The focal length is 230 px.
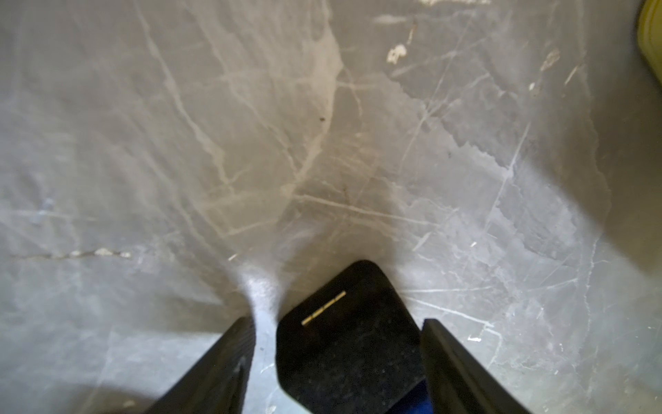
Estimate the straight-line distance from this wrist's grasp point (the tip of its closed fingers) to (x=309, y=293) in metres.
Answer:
0.018

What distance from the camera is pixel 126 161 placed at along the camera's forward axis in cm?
6.9

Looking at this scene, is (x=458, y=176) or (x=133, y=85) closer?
(x=133, y=85)

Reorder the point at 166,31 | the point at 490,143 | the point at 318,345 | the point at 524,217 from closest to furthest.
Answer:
the point at 166,31 → the point at 318,345 → the point at 490,143 → the point at 524,217

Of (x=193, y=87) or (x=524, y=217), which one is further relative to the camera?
(x=524, y=217)

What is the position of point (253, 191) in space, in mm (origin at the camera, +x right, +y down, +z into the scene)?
(-28, -3, 82)

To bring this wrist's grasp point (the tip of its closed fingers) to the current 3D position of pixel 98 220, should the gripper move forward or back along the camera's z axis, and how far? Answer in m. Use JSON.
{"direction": "back", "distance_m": 0.023}

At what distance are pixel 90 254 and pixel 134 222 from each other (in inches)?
0.65

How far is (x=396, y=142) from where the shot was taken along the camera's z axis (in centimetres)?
9.2

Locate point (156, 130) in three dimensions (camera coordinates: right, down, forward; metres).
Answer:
(-0.053, -0.020, 0.069)

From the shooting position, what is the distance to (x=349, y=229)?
9.9 centimetres

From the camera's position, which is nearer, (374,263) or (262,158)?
(262,158)

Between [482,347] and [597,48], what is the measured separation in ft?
0.548

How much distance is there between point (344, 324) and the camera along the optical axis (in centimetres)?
8.6

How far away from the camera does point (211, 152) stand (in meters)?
0.075

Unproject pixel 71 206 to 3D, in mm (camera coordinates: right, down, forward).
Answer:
(-78, 2, 69)

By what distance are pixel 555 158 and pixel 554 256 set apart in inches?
2.56

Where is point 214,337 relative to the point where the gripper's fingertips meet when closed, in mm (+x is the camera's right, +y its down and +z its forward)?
(-49, 3, 1)

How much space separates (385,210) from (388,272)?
3.1 cm

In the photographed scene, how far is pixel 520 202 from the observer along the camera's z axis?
0.403ft

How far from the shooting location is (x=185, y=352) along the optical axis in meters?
0.094

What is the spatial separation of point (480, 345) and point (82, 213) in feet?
0.696

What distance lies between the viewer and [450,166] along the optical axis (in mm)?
103

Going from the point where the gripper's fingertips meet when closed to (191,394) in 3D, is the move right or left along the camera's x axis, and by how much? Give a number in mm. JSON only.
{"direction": "left", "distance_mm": 38}

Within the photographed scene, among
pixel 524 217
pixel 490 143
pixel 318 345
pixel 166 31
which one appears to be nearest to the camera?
pixel 166 31

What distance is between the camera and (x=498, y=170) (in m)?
0.112
